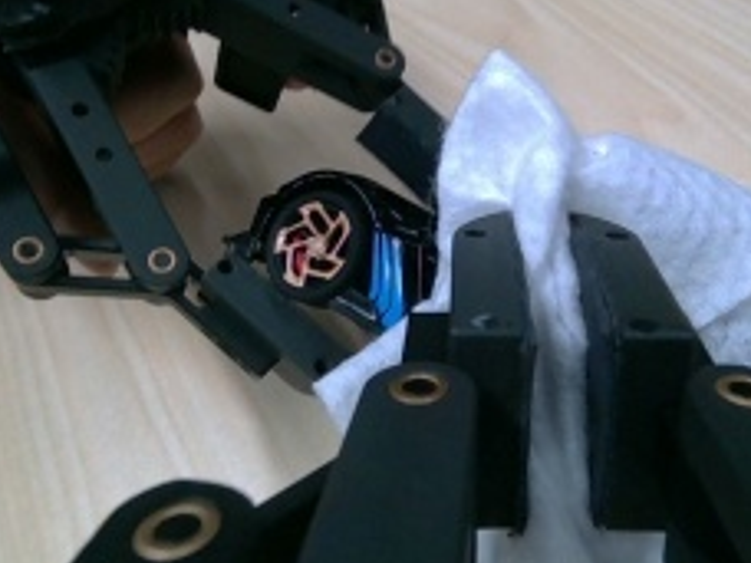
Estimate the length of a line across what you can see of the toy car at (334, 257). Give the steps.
Actual size ≈ 2.5 cm
Endpoints: (308, 304), (374, 186)
Apparent size = √((374 - 308)² + (304 - 186)²) = 135 px
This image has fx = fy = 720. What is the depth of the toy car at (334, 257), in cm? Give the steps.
Distance = focal length × actual size / apparent size = 720 × 2.5 / 135 = 13.3 cm
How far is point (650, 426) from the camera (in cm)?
7.5
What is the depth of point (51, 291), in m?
0.131
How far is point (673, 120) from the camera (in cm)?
22.5
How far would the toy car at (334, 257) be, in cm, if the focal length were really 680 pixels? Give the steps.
Distance = focal length × actual size / apparent size = 680 × 2.5 / 135 = 12.6 cm
